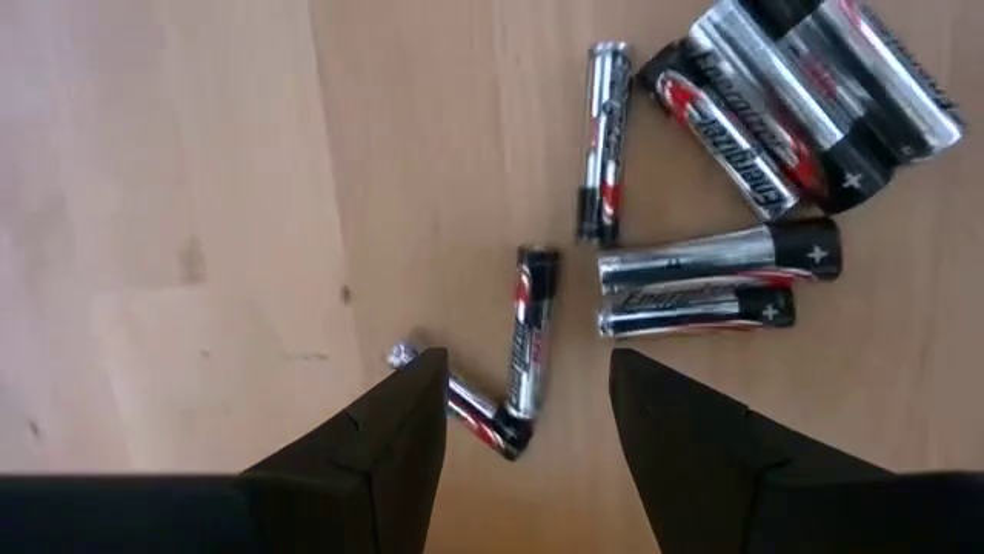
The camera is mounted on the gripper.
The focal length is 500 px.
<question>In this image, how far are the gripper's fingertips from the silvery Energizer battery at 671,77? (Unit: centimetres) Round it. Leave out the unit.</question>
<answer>7</answer>
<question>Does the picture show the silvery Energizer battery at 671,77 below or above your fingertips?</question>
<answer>above</answer>
